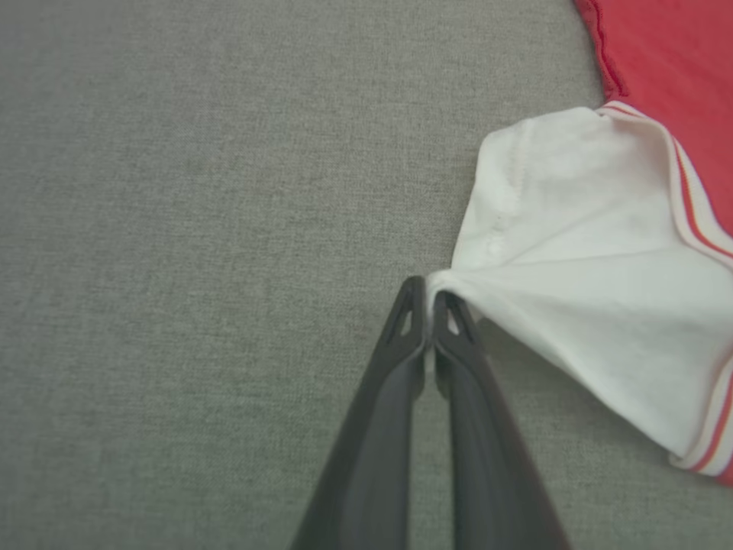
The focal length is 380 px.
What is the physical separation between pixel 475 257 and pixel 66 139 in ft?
0.611

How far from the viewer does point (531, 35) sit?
183 millimetres

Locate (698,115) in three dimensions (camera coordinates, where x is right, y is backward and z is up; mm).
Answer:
(165, -159, 79)

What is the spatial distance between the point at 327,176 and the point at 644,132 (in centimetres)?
13.7

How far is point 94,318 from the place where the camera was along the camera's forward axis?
14.6 centimetres

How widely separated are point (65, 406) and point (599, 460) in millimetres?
184

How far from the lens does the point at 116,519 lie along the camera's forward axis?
0.127 meters

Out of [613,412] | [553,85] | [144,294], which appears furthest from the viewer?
[553,85]

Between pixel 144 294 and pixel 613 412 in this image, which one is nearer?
pixel 613 412

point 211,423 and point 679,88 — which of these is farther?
point 679,88

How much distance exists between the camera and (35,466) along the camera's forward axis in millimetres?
133

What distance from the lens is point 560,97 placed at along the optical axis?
0.542 feet

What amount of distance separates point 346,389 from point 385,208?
0.072m

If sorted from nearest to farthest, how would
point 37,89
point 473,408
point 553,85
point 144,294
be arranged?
point 473,408 → point 144,294 → point 553,85 → point 37,89

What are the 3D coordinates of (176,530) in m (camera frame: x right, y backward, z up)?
(-0.060, -0.126, -0.081)

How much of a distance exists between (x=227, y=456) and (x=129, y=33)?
0.218 meters

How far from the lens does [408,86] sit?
17.3cm

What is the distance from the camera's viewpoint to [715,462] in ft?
0.370

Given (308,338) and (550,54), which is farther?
(550,54)

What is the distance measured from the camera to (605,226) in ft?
0.459

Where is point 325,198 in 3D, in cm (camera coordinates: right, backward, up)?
(-1.6, -15.5, 3.1)

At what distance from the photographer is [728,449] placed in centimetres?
11.3
